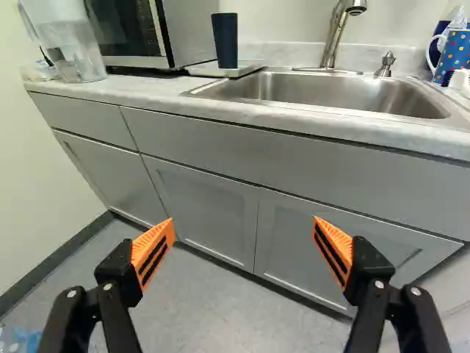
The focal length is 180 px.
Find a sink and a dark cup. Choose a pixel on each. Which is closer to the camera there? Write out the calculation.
Sink: pixel (342, 93), depth ≈ 66.7 cm
Dark cup: pixel (225, 39), depth ≈ 58.6 cm
Compare the depths: 58.6 < 66.7
Closer to the camera: dark cup
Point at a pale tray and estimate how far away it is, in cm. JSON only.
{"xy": [248, 68], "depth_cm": 63.3}
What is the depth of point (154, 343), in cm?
74.4
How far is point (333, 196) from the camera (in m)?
0.410
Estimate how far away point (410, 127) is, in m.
0.283
